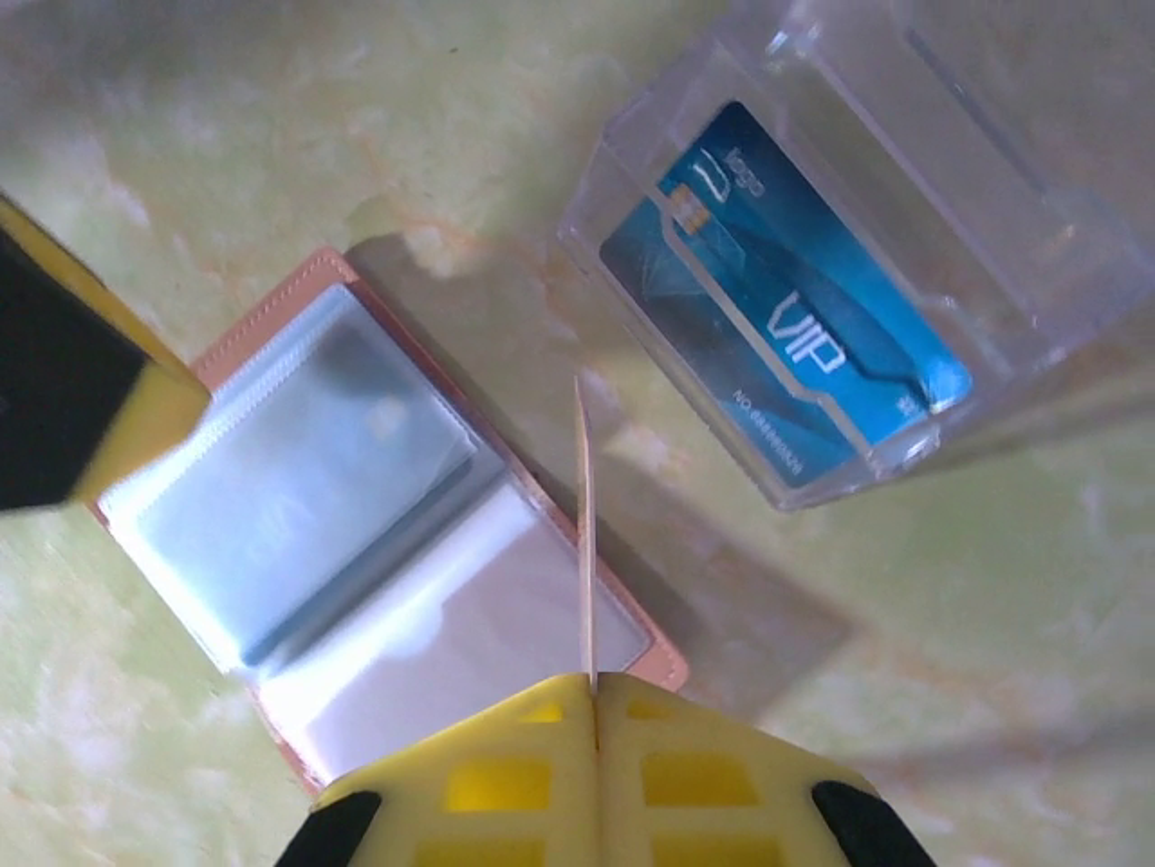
1. The blue credit card @ (803,342) would end up on which side, right or left, if the picture were turned through 180°?
left
2. Which image direction, left or right, takes a centred tool toward the card holder @ (354,546)?
left
